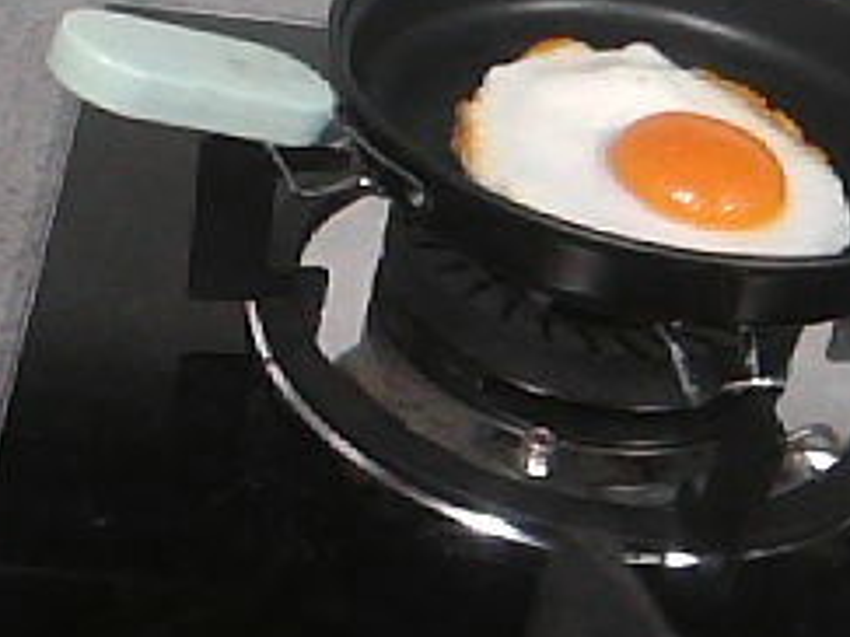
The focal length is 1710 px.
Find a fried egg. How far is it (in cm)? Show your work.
Location: (634, 145)
Edges: (464, 102), (840, 185)
Apparent size = sqrt((840 - 464)**2 + (185 - 102)**2) = 385 px
True size ~ 9.1 cm
Distance from the camera = focal length * true size / apparent size = 1710 * 9.1 / 385 = 40.4 cm
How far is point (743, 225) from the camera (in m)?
0.389
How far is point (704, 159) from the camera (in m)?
0.401
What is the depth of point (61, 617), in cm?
37.5
